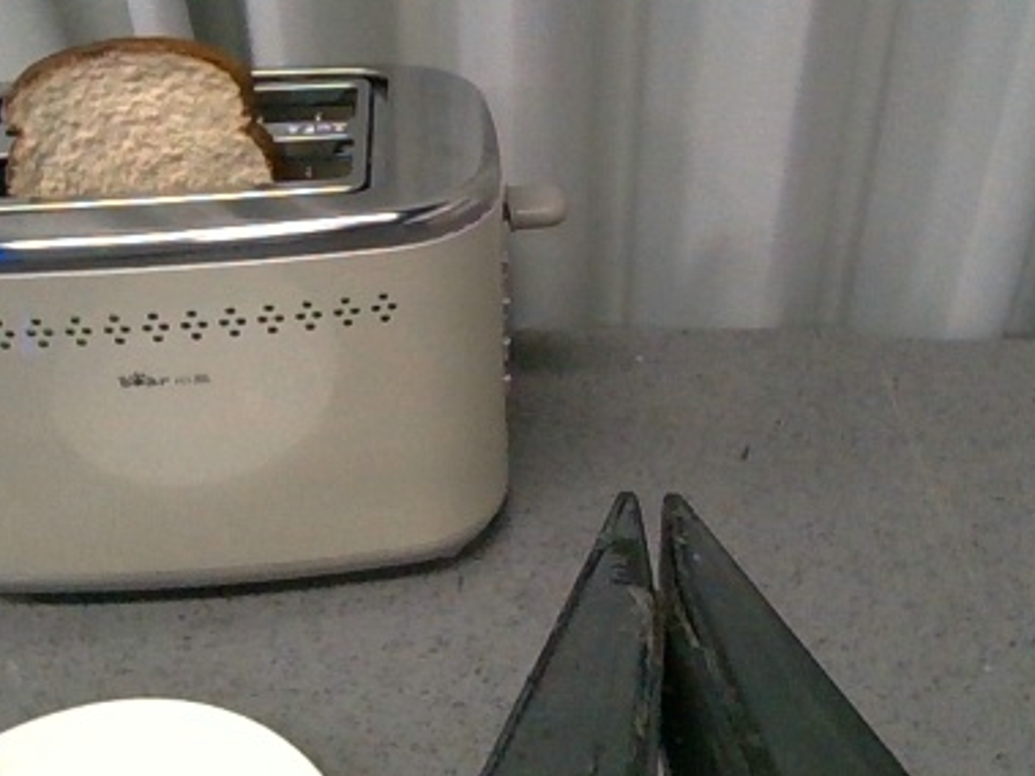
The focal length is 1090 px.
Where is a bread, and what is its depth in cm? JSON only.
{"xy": [126, 116], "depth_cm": 40.4}
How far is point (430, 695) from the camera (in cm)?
42.6
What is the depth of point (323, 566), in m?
0.457
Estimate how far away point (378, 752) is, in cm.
40.5
